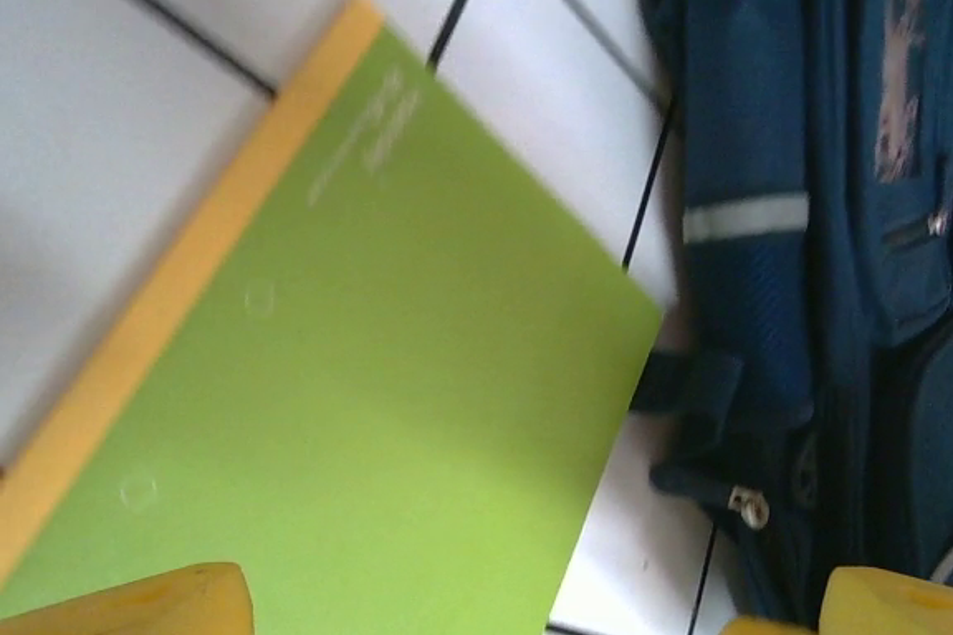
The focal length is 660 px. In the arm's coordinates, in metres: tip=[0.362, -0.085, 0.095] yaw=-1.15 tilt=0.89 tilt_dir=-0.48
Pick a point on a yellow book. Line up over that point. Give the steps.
Yellow book: pixel (166, 296)
Where the gripper would land: (284, 517)
Gap right in the image ≈ -0.028 m
Gap up in the image ≈ 0.051 m
Image right, in the arm's axes = (cos(yaw), sin(yaw)) = (cos(-1.15), sin(-1.15)) = (0.408, -0.913)
Image up, in the arm's axes = (-sin(yaw), cos(yaw)) = (0.913, 0.408)
Move = gap right × image right + gap up × image up = -0.028 × (0.408, -0.913) + 0.051 × (0.913, 0.408) = (0.035, 0.046) m
Target = tip + move = (0.362, -0.085) + (0.035, 0.046) = (0.397, -0.039) m
Length of the move = √(0.035² + 0.046²) = 0.058 m
Lined up to begin with (within 0.02 m)? 0.058 ≥ 0.02, so no
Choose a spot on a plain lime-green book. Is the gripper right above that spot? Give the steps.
Plain lime-green book: pixel (364, 457)
Where the gripper would land: (284, 517)
Gap right in the image ≈ 0.020 m
Gap up in the image ≈ 0.013 m
Image right, in the arm's axes = (cos(yaw), sin(yaw)) = (cos(-1.15), sin(-1.15)) = (0.408, -0.913)
Image up, in the arm's axes = (-sin(yaw), cos(yaw)) = (0.913, 0.408)
Move = gap right × image right + gap up × image up = 0.020 × (0.408, -0.913) + 0.013 × (0.913, 0.408) = (0.020, -0.013) m
Target = tip + move = (0.362, -0.085) + (0.020, -0.013) = (0.382, -0.098) m
Length of the move = √(0.020² + (-0.013)²) = 0.024 m
Lined up (within 0.02 m)? 0.024 ≥ 0.02, so no
